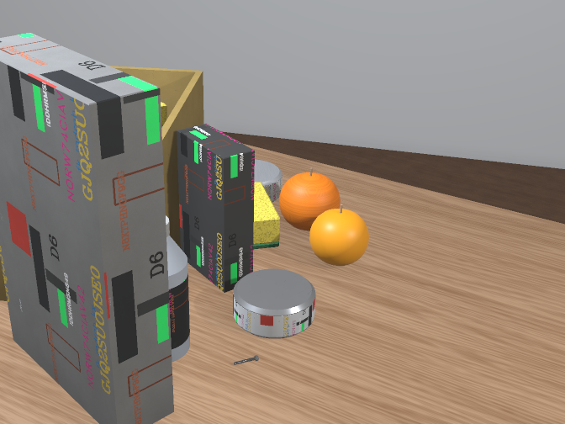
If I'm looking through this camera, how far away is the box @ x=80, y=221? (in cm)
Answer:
57.7 cm
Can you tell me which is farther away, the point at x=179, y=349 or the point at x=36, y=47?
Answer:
the point at x=179, y=349
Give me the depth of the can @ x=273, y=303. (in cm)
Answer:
78.0 cm
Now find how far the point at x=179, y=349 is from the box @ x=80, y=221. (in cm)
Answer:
21.8 cm
